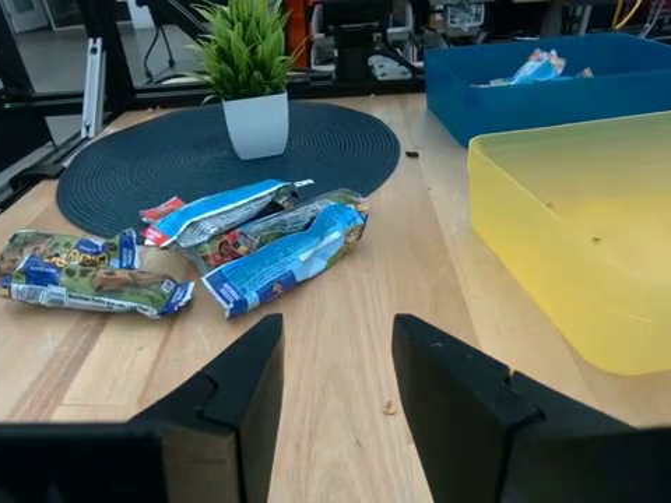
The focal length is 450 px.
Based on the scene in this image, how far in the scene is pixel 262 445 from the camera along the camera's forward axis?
0.240ft

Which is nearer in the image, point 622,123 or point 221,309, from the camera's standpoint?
point 221,309

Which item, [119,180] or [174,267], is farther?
[119,180]

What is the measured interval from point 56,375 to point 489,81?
1.925ft

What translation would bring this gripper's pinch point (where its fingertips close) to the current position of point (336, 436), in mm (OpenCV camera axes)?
(-1, 69, 106)

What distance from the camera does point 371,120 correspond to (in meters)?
0.56

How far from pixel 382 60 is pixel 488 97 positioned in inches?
11.88

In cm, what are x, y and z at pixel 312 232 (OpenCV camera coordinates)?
(-1.7, -1.4, 32.4)

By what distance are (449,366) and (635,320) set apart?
6.96 inches

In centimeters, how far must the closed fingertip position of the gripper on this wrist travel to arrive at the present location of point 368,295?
19.1

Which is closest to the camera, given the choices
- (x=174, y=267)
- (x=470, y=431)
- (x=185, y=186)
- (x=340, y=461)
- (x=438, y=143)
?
(x=470, y=431)

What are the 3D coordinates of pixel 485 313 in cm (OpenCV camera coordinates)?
(9.0, 3.8, 28.2)

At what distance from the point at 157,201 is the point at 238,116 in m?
0.12

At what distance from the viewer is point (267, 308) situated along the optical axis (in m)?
0.29

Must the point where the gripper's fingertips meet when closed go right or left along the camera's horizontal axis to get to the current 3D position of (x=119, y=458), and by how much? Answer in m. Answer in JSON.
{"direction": "left", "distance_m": 0.017}

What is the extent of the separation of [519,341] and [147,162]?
414mm

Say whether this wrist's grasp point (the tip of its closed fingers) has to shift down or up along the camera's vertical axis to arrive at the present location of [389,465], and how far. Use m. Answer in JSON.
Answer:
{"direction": "down", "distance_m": 0.077}

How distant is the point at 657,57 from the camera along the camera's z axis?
20.95 inches

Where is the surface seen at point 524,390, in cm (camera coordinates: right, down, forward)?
(2.8, 2.1, 7.0)

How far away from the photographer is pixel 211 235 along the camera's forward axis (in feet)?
1.04

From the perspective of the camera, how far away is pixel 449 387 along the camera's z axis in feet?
0.26

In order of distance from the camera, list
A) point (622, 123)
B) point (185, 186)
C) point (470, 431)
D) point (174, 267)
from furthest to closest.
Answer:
point (185, 186) > point (622, 123) > point (174, 267) > point (470, 431)

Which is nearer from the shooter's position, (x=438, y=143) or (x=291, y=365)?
(x=291, y=365)

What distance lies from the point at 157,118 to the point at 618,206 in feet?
1.80

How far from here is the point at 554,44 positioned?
59.3 centimetres

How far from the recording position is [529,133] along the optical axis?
1.162 feet

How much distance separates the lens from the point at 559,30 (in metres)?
2.27
